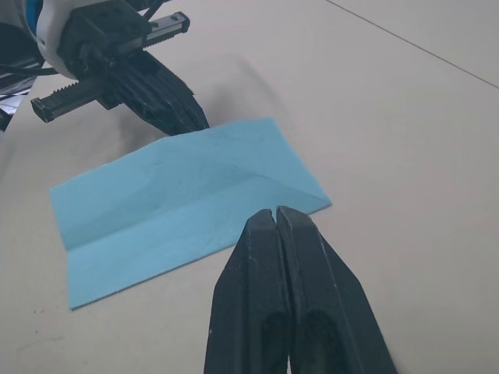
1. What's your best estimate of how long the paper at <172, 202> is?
It comes to about 0.146 meters.
